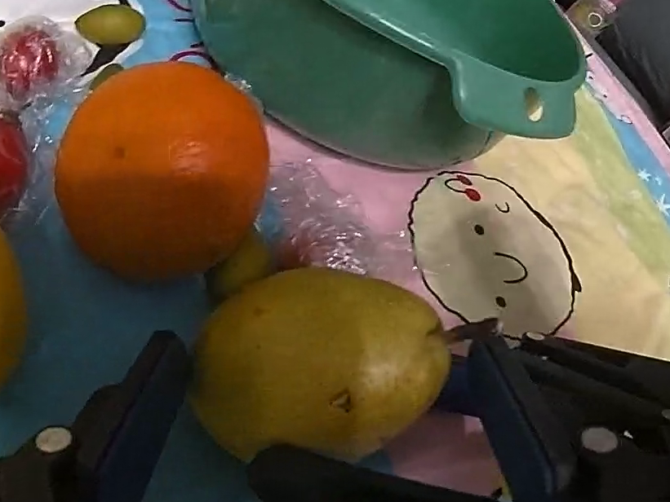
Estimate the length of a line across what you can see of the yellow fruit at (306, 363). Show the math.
True span ≈ 6.2 cm
Edge pixels: (196, 363), (450, 363)
Apparent span = 450 − 196 = 254 px
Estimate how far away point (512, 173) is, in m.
0.272
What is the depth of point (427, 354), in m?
0.113
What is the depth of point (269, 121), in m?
0.213
